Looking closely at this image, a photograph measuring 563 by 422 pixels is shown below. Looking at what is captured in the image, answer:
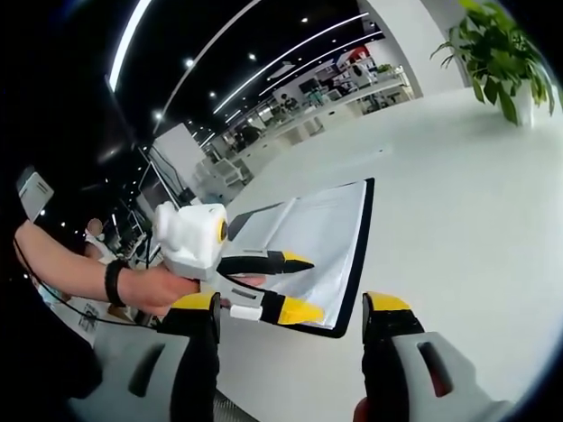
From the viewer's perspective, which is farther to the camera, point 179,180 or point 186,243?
point 179,180

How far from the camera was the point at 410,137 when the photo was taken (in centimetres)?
40.9

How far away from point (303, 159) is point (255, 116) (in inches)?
186.12

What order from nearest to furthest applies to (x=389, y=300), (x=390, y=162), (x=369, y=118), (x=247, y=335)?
(x=389, y=300)
(x=247, y=335)
(x=390, y=162)
(x=369, y=118)

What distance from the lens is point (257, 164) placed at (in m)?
2.984

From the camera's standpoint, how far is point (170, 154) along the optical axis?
392.1 cm

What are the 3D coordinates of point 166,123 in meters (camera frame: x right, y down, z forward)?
(-2.984, -2.275, 3.897)

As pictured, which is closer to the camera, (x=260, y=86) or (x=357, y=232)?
(x=357, y=232)

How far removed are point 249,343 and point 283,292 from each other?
3.59 inches

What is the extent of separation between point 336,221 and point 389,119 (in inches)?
23.75

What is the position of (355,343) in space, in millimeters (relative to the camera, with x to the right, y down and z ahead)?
(74, 133, 148)

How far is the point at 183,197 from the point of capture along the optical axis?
420.2 centimetres

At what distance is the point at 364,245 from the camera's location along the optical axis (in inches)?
9.80

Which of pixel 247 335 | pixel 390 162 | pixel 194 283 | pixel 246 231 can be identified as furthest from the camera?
pixel 246 231

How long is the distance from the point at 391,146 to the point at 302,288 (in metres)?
0.431

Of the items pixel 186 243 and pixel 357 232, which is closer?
pixel 186 243

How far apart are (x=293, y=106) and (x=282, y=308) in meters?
5.539

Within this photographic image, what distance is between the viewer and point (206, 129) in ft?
15.342

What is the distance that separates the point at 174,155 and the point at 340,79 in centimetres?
444.8

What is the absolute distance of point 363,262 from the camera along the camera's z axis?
0.227 meters

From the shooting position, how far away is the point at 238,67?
352.1 centimetres

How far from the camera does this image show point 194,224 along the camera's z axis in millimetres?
156

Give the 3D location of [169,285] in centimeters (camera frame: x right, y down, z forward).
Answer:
(-12.5, 8.2, 17.3)
